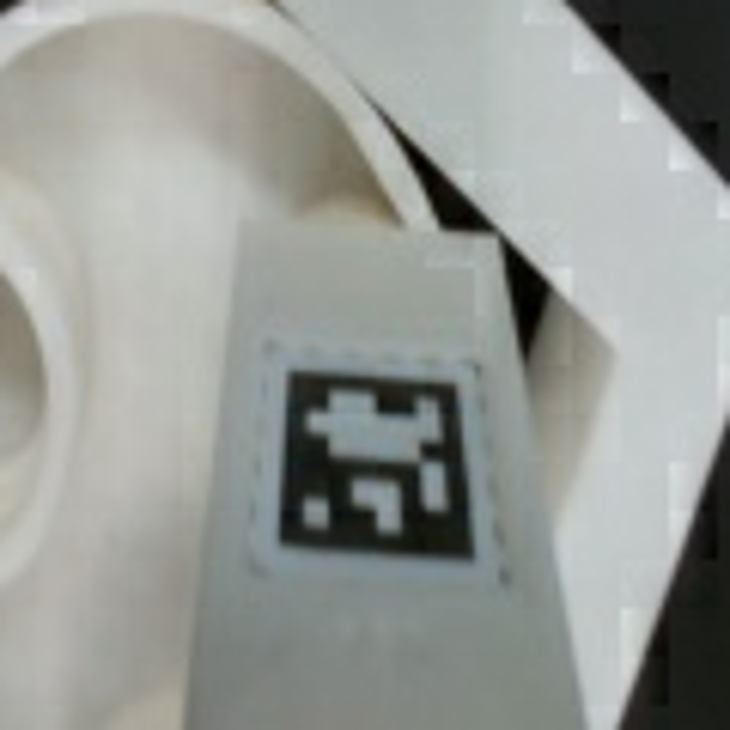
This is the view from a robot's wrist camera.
How far off is the spot at (106, 702) from whoever took this picture? Give it in inches. A rough figure will do. Leave out the unit.
Answer:
6
Estimate the camera's range to the spot at (532, 690). Give it in inches. A rough figure will do. Leave out the unit.
Answer:
3
Depth to the spot at (447, 471), please. Give it in inches. A rough figure will do. Leave out the unit.
Answer:
4
Assess if the spot at (142, 556) is at a larger distance from the camera than the spot at (726, 714).
Answer:
No
Given the spot at (240, 562) and the spot at (477, 179), return the one closer to the camera.
Answer:
spot at (240, 562)
What's the 3D distance the spot at (106, 702) to the spot at (477, 179)? Give it in inches. A rough figure will do. Leave out the unit.
Answer:
3
